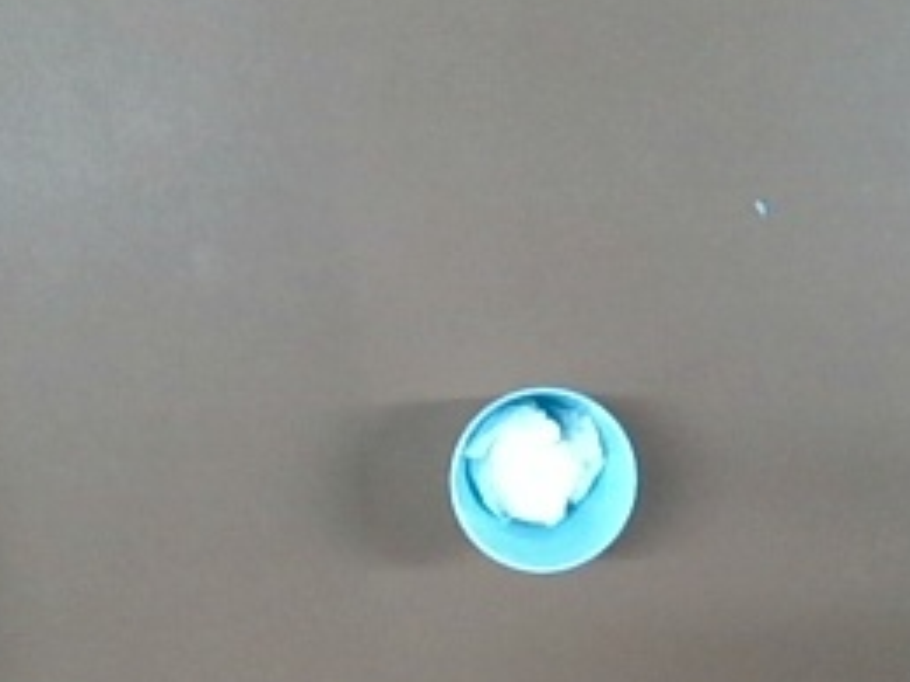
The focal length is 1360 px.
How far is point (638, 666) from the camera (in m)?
0.665
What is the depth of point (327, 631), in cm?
66.0
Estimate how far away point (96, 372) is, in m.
0.636
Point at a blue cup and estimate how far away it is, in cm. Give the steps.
Position in the image: (530, 547)
Edges: (449, 480), (635, 480)
Span in the image = 635 - 449 = 186 px
Actual span: about 8.2 cm
Depth = focal length * actual span / span in the image = 1360 * 8.2 / 186 = 60.0 cm
